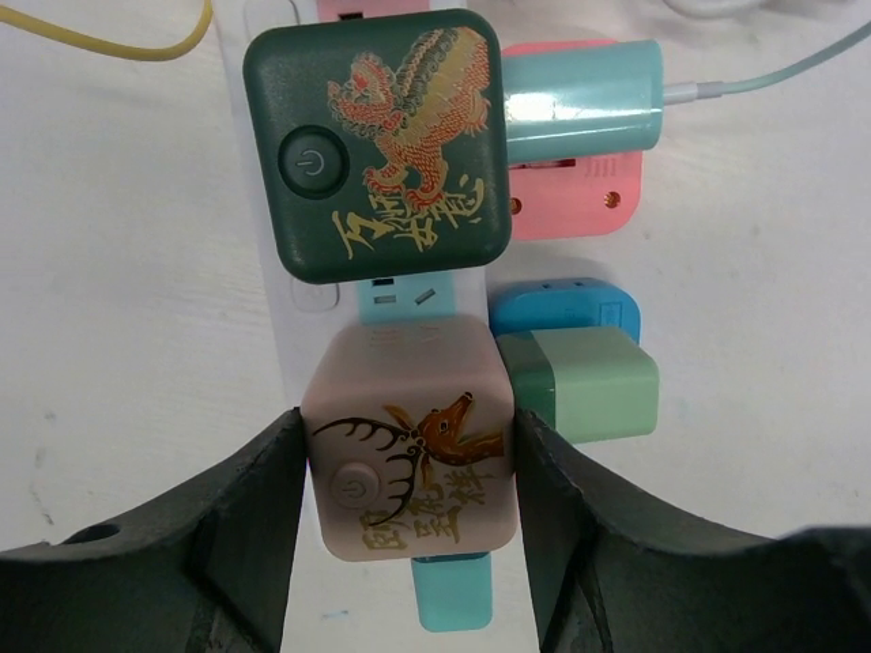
Query: Comparing the socket with the mint charger at (580, 382), which one lies closer to the fingertips of the gripper?
Result: mint charger
Query: Of the two objects the teal charger at (580, 101) and the plug, which is at the smaller distance from the gripper's fingertips?
Result: plug
Query: Is the dark green cube at (374, 135) located at a straight-line distance greater than 4 centimeters from the gripper's fingertips?
Result: yes
